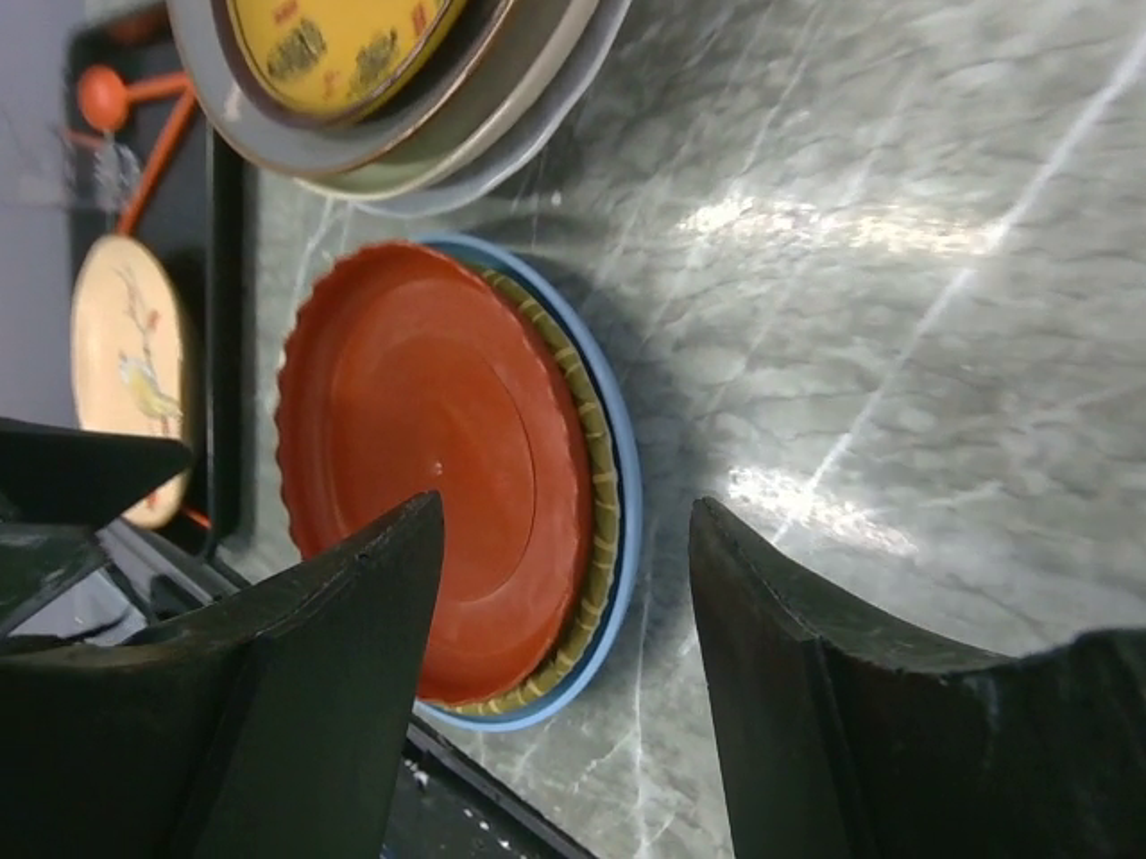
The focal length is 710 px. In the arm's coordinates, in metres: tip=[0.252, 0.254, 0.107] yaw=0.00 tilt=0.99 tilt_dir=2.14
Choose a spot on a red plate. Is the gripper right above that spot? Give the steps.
Red plate: pixel (419, 385)
Spot straight below the gripper: (766, 460)
Gap right in the picture ≈ -0.130 m
Gap up in the picture ≈ 0.022 m
Picture right, in the arm's axes = (cos(yaw), sin(yaw)) = (cos(0.00), sin(0.00)) = (1.000, 0.000)
Picture up, in the arm's axes = (-sin(yaw), cos(yaw)) = (0.000, 1.000)
Move = gap right × picture right + gap up × picture up = -0.130 × (1.000, 0.000) + 0.022 × (0.000, 1.000) = (-0.130, 0.022) m
Target = tip + move = (0.252, 0.254) + (-0.130, 0.022) = (0.122, 0.276) m
Length of the move = √((-0.130)² + 0.022²) = 0.132 m
Lined up (within 0.02 m)? 0.132 ≥ 0.02, so no
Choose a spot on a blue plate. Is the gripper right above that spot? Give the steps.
Blue plate: pixel (631, 473)
Spot straight below the gripper: (766, 460)
Gap right in the picture ≈ -0.034 m
Gap up in the picture ≈ -0.004 m
Picture right, in the arm's axes = (cos(yaw), sin(yaw)) = (cos(0.00), sin(0.00)) = (1.000, 0.000)
Picture up, in the arm's axes = (-sin(yaw), cos(yaw)) = (0.000, 1.000)
Move = gap right × picture right + gap up × picture up = -0.034 × (1.000, 0.000) + (-0.004) × (0.000, 1.000) = (-0.034, -0.004) m
Target = tip + move = (0.252, 0.254) + (-0.034, -0.004) = (0.218, 0.250) m
Length of the move = √((-0.034)² + (-0.004)²) = 0.034 m
Lined up (within 0.02 m)? 0.034 ≥ 0.02, so no
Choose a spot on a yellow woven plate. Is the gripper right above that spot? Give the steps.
Yellow woven plate: pixel (550, 671)
Spot straight below the gripper: (766, 460)
Gap right in the picture ≈ -0.060 m
Gap up in the picture ≈ -0.074 m
Picture right, in the arm's axes = (cos(yaw), sin(yaw)) = (cos(0.00), sin(0.00)) = (1.000, 0.000)
Picture up, in the arm's axes = (-sin(yaw), cos(yaw)) = (0.000, 1.000)
Move = gap right × picture right + gap up × picture up = -0.060 × (1.000, 0.000) + (-0.074) × (0.000, 1.000) = (-0.060, -0.074) m
Target = tip + move = (0.252, 0.254) + (-0.060, -0.074) = (0.192, 0.180) m
Length of the move = √((-0.060)² + (-0.074)²) = 0.095 m
Lined up (within 0.02 m)? 0.095 ≥ 0.02, so no
